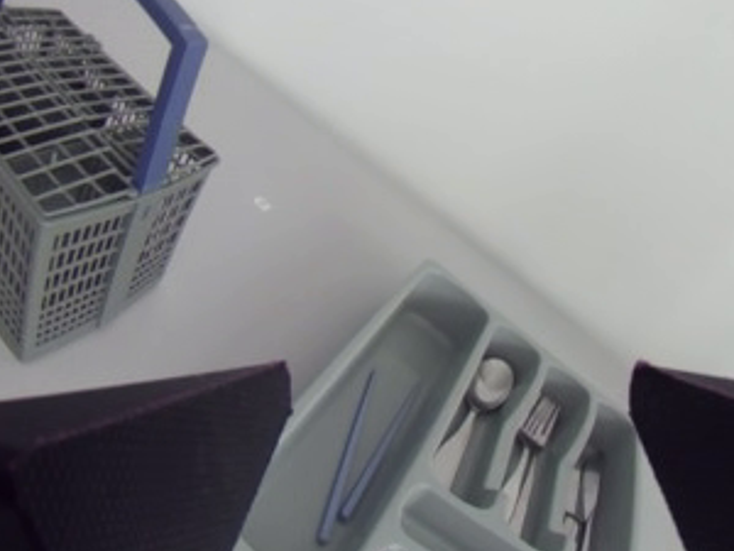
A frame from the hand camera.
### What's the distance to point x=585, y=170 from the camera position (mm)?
698 millimeters.

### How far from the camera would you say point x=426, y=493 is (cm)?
34.0 centimeters.

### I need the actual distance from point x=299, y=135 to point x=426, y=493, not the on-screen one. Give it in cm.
53.4 centimeters.

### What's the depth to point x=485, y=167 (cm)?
74.9 centimeters.

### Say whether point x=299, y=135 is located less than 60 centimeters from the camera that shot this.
No.

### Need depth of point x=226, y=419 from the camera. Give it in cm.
8.3 centimeters.

